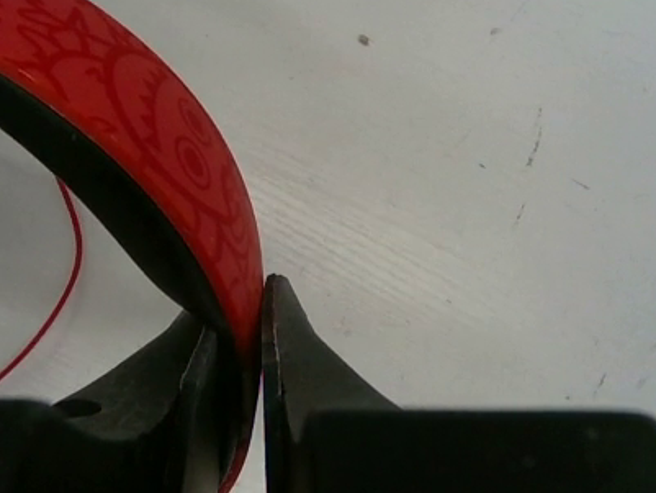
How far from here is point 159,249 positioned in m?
0.10

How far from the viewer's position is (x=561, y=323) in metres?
0.36

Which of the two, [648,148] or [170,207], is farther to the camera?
[648,148]

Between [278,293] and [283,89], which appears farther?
[283,89]

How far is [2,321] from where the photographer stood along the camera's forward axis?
321 millimetres

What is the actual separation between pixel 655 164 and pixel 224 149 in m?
0.33

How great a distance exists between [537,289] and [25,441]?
35.6cm

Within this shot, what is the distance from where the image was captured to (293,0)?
0.34m

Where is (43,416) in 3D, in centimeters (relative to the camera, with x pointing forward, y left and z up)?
(3.4, 1.6, -0.9)

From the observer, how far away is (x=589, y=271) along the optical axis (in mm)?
368

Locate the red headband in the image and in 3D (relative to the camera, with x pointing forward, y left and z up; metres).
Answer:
(79,81), at (0.089, 0.036, 0.024)

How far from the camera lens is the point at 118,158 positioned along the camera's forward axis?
0.09 metres

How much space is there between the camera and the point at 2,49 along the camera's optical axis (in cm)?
8.2

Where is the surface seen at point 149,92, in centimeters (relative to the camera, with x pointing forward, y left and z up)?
(10.0, 2.9, 2.5)

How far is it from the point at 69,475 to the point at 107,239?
308 millimetres

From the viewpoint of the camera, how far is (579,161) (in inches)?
14.43

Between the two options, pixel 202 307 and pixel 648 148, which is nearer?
pixel 202 307

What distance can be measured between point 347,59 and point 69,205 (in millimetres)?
167
